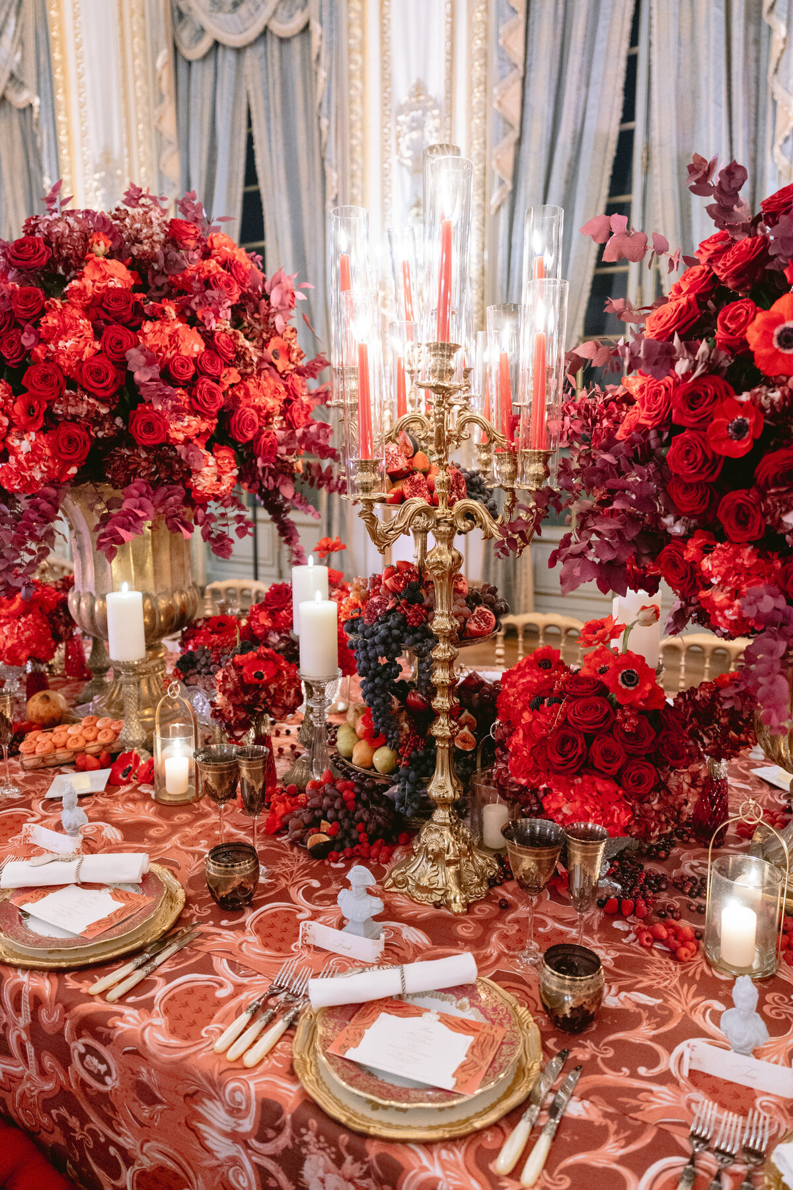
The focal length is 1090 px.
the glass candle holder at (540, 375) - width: 0.06 m.
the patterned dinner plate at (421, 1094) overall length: 0.23 m.
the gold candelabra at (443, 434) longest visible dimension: 0.85 m.
